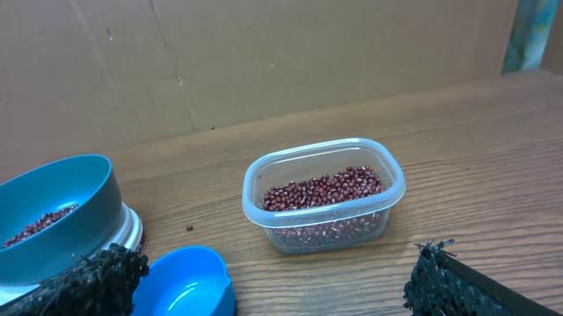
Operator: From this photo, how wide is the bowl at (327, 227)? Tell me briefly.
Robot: The bowl at (327, 227) is approximately 5.9 inches in width.
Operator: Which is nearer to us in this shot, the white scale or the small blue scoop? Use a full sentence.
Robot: Out of the white scale and the small blue scoop, closest to the camera is the small blue scoop.
